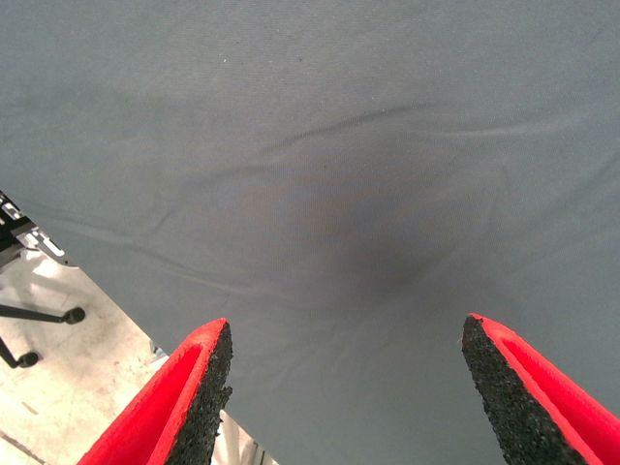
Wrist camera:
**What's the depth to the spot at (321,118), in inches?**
It's roughly 9in from the lens.

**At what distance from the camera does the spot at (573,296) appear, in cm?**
Depth: 27cm.

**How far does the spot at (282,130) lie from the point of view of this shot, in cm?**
Its depth is about 23cm.

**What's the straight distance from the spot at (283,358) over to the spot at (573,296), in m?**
Just about 0.23m.

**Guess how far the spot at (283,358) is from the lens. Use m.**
Around 0.32m.

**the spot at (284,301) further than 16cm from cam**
yes

